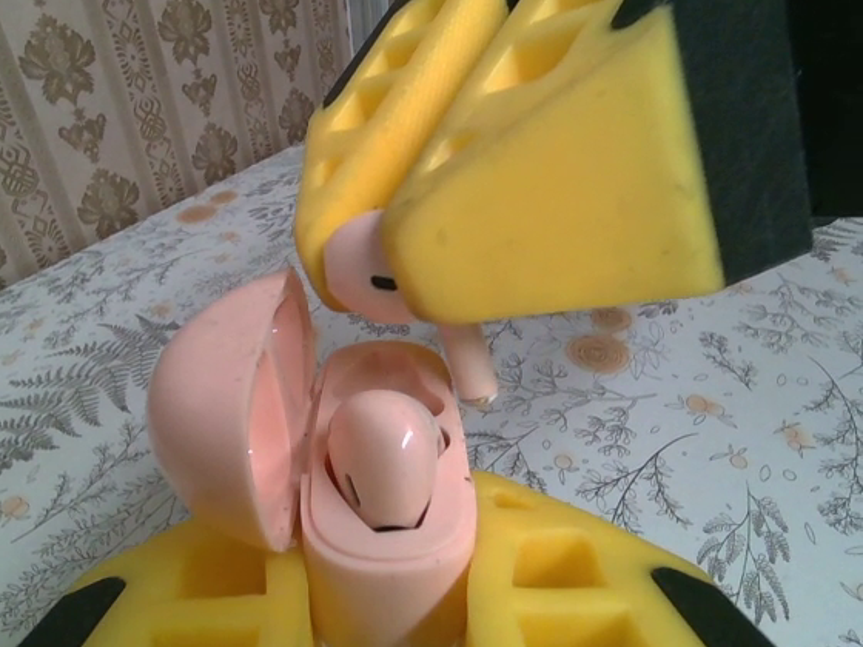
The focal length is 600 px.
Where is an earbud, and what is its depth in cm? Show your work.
Position in the image: (386, 436)
Endpoints: (384, 390), (384, 529)
Span in pixels = 529 - 390 = 139 px
Real span ≈ 1.5 cm
Depth = focal length * real span / span in pixels = 600 * 1.5 / 139 = 6.5 cm
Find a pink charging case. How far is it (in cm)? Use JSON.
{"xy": [241, 408], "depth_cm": 6.0}
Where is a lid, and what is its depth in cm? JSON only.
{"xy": [235, 375], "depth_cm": 6.4}
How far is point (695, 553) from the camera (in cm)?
27.1
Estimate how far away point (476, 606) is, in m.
0.06
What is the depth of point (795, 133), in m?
0.08
